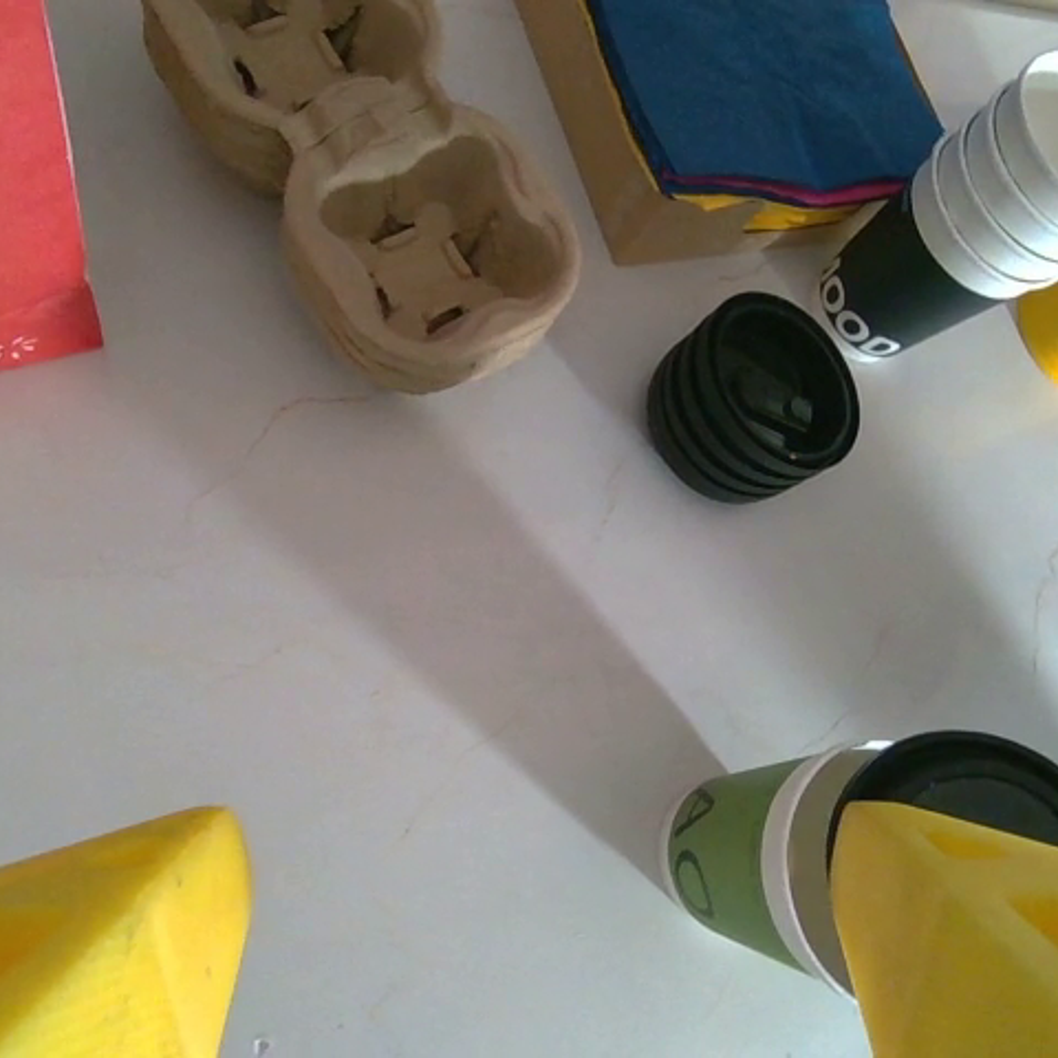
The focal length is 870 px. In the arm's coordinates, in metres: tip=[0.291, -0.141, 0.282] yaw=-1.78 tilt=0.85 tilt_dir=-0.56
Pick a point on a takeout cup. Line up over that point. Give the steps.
Takeout cup: pixel (757, 847)
Spot straight below the gripper: (291, 839)
Error right in the picture ≈ 0.146 m
Error up in the picture ≈ -0.004 m
Picture right, in the arm's axes = (cos(yaw), sin(yaw)) = (cos(-1.78), sin(-1.78)) = (-0.208, -0.978)
Picture up, in the arm's axes = (-sin(yaw), cos(yaw)) = (0.978, -0.208)
Move = error right × picture right + error up × picture up = 0.146 × (-0.208, -0.978) + (-0.004) × (0.978, -0.208) = (-0.034, -0.142) m
New position = tip + move = (0.291, -0.141) + (-0.034, -0.142) = (0.257, -0.283) m
Distance to move = √((-0.034)² + (-0.142)²) = 0.146 m
Lined up before the move (within 0.02 m)? 0.146 ≥ 0.02, so no
